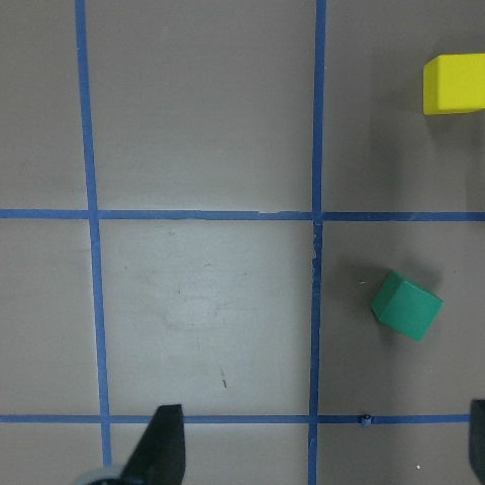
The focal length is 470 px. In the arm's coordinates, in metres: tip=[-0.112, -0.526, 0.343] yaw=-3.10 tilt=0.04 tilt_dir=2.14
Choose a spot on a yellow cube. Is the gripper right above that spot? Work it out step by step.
Yellow cube: at (456, 78)
Where the gripper would land: (293, 249)
Error right in the picture ≈ 0.152 m
Error up in the picture ≈ 0.166 m
Picture right, in the arm's axes = (cos(yaw), sin(yaw)) = (cos(-3.10), sin(-3.10)) = (-0.999, -0.042)
Picture up, in the arm's axes = (-sin(yaw), cos(yaw)) = (0.042, -0.999)
Move = error right × picture right + error up × picture up = 0.152 × (-0.999, -0.042) + 0.166 × (0.042, -0.999) = (-0.145, -0.172) m
Goal = tip + move = (-0.112, -0.526) + (-0.145, -0.172) = (-0.257, -0.698) m
Length of the move = √((-0.145)² + (-0.172)²) = 0.225 m
Lined up (within 0.02 m)? 0.225 ≥ 0.02, so no
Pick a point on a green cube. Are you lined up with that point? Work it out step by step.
Green cube: at (403, 305)
Where the gripper would land: (293, 249)
Error right in the picture ≈ 0.107 m
Error up in the picture ≈ -0.051 m
Picture right, in the arm's axes = (cos(yaw), sin(yaw)) = (cos(-3.10), sin(-3.10)) = (-0.999, -0.042)
Picture up, in the arm's axes = (-sin(yaw), cos(yaw)) = (0.042, -0.999)
Move = error right × picture right + error up × picture up = 0.107 × (-0.999, -0.042) + (-0.051) × (0.042, -0.999) = (-0.109, 0.046) m
Goal = tip + move = (-0.112, -0.526) + (-0.109, 0.046) = (-0.221, -0.480) m
Length of the move = √((-0.109)² + 0.046²) = 0.118 m
Lined up (within 0.02 m)? 0.118 ≥ 0.02, so no
